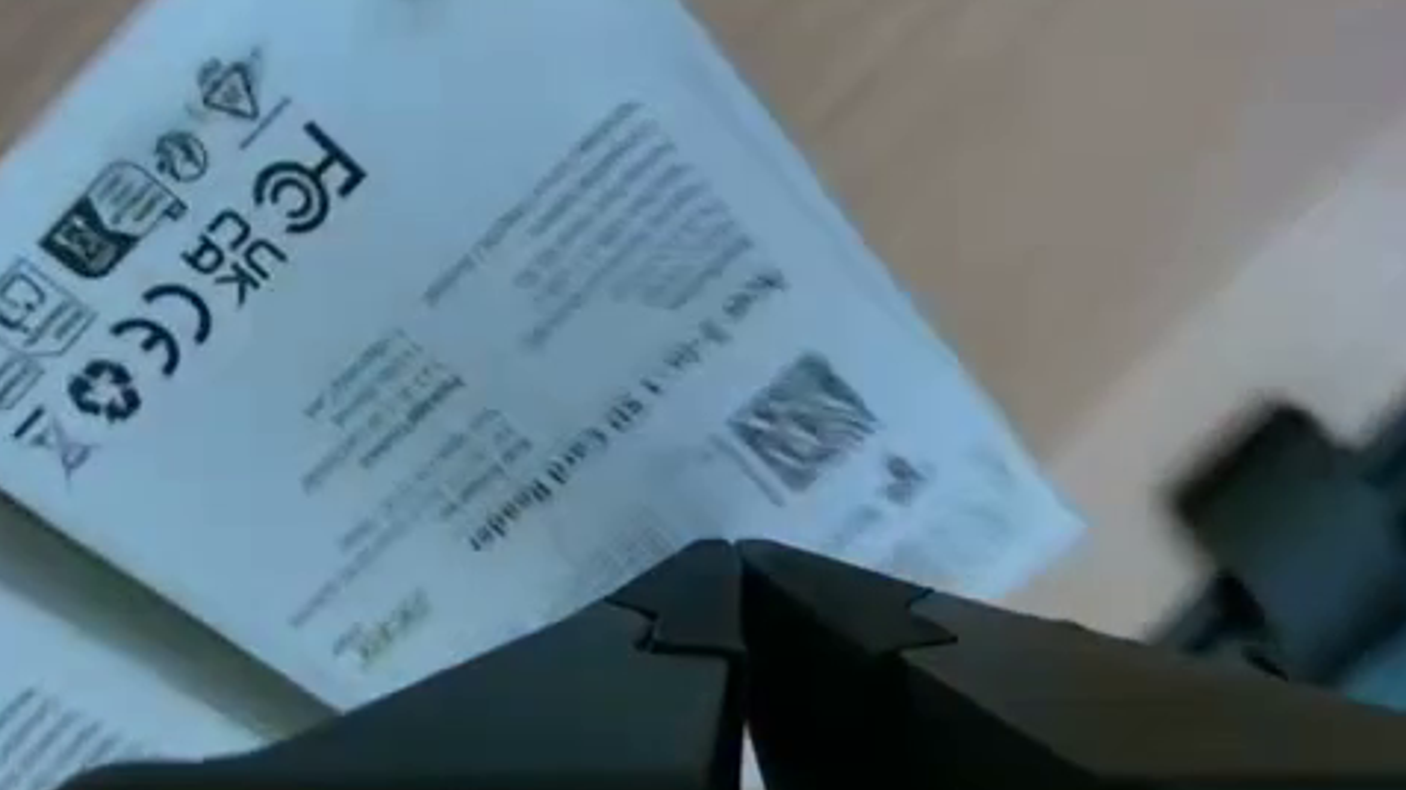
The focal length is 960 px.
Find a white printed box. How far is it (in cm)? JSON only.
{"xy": [402, 319], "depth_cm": 10.1}
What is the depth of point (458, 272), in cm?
10.0
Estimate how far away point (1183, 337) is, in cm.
15.0
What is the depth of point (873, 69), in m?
0.12
